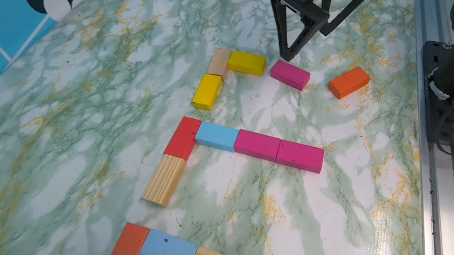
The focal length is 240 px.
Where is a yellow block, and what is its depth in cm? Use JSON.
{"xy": [210, 84], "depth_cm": 38.2}
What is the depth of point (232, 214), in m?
0.294
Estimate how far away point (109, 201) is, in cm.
30.6
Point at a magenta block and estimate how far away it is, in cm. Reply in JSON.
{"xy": [285, 73], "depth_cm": 38.8}
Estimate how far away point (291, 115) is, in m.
0.364
